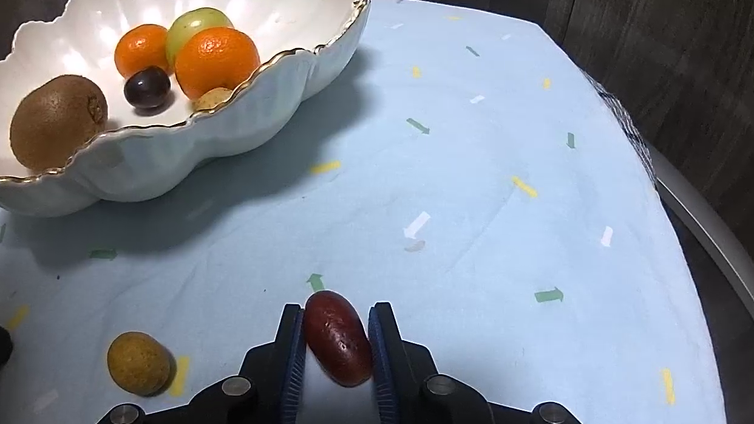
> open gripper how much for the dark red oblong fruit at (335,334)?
0.7 in
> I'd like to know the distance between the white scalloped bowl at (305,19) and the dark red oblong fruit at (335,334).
8.5 in
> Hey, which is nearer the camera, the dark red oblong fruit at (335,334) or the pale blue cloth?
The dark red oblong fruit
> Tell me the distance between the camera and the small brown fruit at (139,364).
4.0 in
